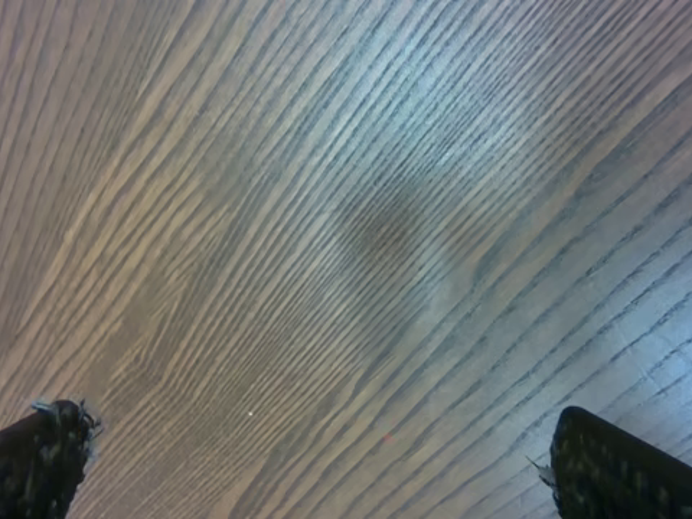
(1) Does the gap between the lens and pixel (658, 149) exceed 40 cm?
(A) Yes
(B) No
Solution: B
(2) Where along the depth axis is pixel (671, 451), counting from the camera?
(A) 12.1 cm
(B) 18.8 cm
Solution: B
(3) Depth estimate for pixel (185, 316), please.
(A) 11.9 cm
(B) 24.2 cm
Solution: B
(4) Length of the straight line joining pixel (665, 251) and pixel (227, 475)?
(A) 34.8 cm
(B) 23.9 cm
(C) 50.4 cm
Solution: B
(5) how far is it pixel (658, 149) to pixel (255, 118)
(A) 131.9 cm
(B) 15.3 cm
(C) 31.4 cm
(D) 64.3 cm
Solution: B
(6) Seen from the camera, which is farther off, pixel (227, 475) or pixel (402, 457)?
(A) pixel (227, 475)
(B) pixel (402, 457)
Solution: A
